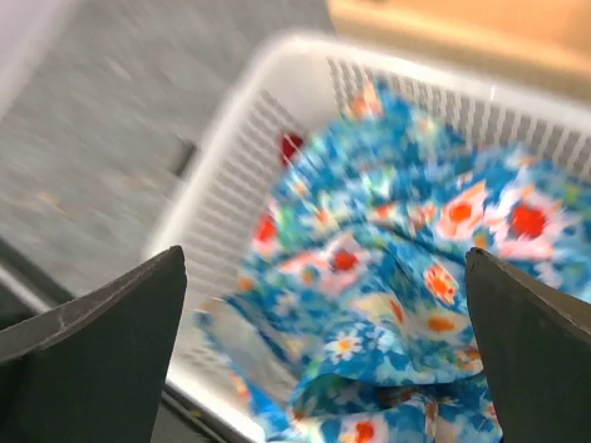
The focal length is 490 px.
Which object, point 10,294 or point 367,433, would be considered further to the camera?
point 10,294

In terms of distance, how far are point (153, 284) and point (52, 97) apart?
1.801 feet

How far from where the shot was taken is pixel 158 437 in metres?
0.440

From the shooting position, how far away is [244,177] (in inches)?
15.18

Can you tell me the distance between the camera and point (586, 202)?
0.846 feet

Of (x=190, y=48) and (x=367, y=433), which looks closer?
(x=367, y=433)

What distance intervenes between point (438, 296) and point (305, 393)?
97 millimetres

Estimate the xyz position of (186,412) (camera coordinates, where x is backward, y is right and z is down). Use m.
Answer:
(-0.440, -0.094, 0.164)

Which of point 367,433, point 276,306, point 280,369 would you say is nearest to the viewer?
point 367,433

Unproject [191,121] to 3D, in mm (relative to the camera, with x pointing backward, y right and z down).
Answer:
(-511, -107, -104)

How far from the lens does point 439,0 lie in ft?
1.458

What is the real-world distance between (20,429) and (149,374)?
5.0 cm

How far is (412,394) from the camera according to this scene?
11.68 inches

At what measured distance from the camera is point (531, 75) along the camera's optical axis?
14.75 inches

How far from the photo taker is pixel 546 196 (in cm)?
25.8

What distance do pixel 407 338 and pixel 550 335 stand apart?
219 millimetres

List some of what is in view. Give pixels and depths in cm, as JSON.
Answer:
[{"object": "blue floral cloth", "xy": [433, 266], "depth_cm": 29.8}, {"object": "white slatted plastic basket", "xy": [245, 128], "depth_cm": 37.1}]

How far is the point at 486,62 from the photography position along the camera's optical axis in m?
0.387
